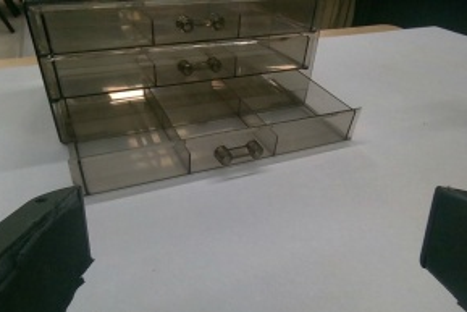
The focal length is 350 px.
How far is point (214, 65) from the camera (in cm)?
29.2
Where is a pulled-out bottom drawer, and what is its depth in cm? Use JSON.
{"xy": [159, 133], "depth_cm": 29.6}
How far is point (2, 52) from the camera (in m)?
2.43
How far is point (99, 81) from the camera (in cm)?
26.5
